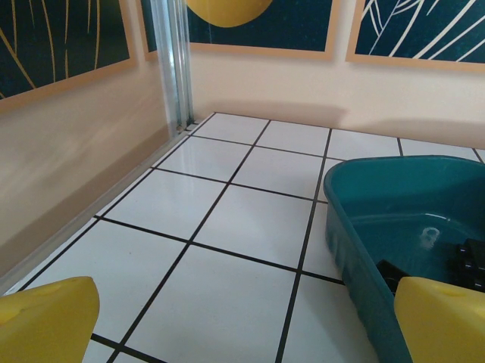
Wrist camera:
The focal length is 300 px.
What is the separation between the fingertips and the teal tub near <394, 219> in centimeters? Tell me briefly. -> 24.4 centimeters.
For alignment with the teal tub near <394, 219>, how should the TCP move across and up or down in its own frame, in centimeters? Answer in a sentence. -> You'd move 14.6 centimeters right and 8.8 centimeters down.
